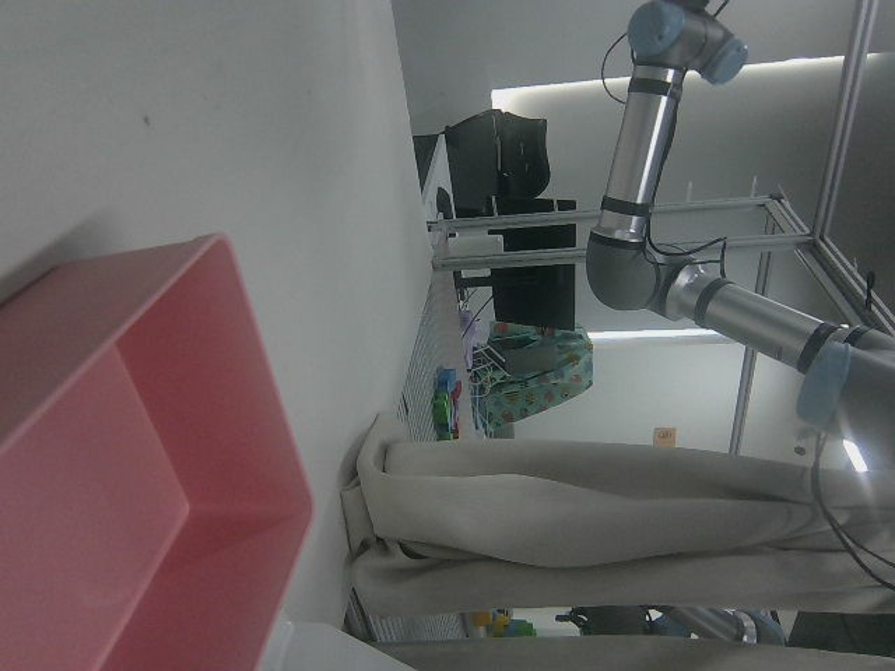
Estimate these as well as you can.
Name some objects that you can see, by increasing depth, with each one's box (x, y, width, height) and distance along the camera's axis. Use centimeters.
- red plastic box: [0, 236, 310, 435]; 46.9 cm
- beige cloth: [343, 415, 552, 200]; 82.9 cm

